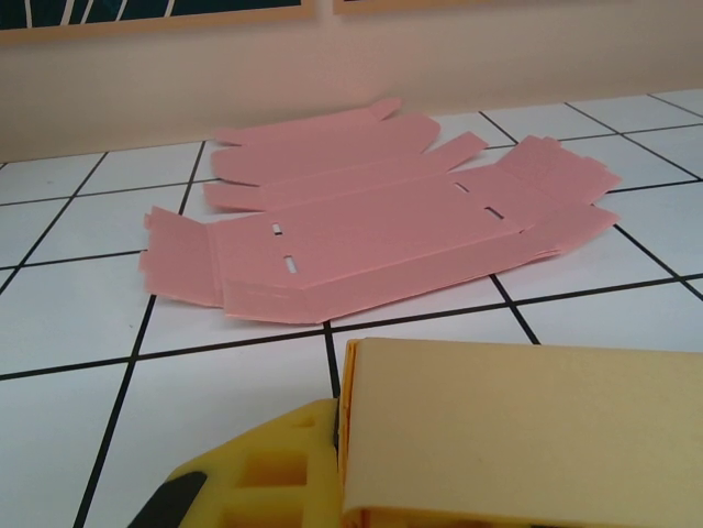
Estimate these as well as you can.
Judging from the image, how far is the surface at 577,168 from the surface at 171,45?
39.4cm
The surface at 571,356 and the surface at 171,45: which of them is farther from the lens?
the surface at 171,45
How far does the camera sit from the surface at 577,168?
31.1cm
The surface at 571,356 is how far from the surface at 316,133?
40.7cm
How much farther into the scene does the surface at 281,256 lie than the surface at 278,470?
20.7cm
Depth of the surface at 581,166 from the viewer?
31.0cm
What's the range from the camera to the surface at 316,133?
44.6cm
